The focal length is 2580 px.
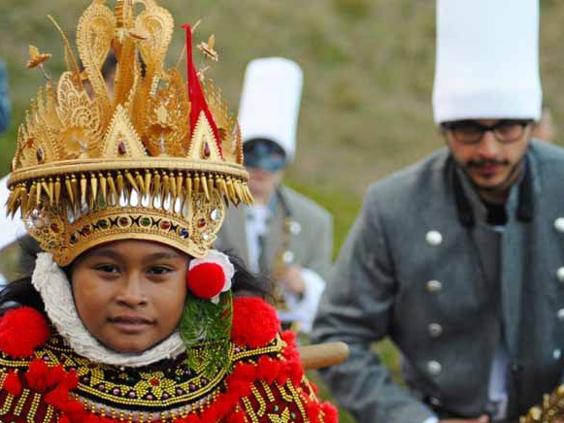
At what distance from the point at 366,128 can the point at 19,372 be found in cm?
2209

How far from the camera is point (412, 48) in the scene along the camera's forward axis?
32.3m

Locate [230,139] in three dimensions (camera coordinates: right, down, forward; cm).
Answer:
(-16, -22, 788)

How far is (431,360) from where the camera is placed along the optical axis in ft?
37.5

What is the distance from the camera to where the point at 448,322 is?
11258 millimetres

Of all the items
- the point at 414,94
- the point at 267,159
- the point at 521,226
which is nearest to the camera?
the point at 521,226

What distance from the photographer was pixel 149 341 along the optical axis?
764cm

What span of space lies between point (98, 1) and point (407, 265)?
3814 millimetres

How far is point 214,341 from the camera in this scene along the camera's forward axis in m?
7.83

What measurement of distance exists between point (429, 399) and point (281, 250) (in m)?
4.18

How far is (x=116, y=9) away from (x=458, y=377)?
3.93 meters

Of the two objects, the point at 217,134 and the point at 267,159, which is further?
the point at 267,159

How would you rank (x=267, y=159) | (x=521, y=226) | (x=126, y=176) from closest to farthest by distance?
(x=126, y=176), (x=521, y=226), (x=267, y=159)

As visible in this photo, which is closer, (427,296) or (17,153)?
(17,153)

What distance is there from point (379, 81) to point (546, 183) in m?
20.2

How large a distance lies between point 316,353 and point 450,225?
282 cm

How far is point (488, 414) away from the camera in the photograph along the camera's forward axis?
442 inches

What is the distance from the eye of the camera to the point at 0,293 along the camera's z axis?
26.9 feet

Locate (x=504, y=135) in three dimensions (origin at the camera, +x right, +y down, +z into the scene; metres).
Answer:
(0.92, -0.31, 10.67)

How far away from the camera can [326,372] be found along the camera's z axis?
470 inches

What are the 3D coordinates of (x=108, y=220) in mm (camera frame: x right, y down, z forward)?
(-505, 27, 7500)

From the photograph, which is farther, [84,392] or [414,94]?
[414,94]

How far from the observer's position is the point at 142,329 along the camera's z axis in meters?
7.54
